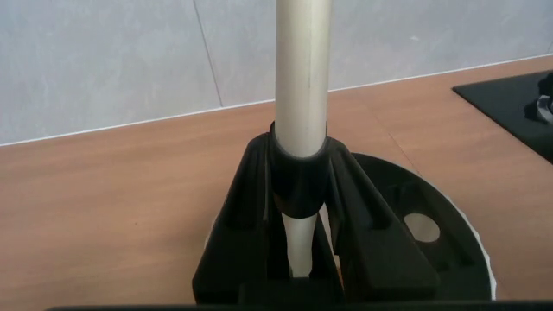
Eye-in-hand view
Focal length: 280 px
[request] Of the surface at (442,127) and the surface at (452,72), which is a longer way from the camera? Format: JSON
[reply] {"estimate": "surface at (452,72)"}
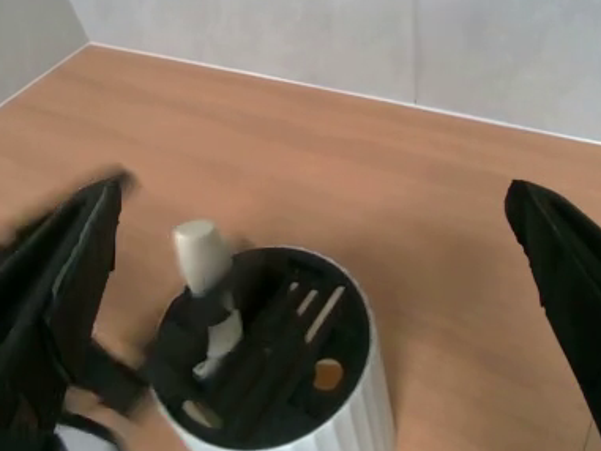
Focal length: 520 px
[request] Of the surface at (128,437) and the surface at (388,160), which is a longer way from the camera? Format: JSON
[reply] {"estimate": "surface at (388,160)"}
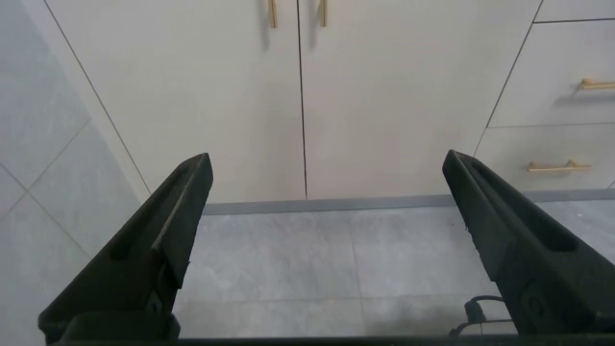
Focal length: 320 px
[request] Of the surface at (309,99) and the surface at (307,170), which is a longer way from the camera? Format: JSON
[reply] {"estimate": "surface at (307,170)"}
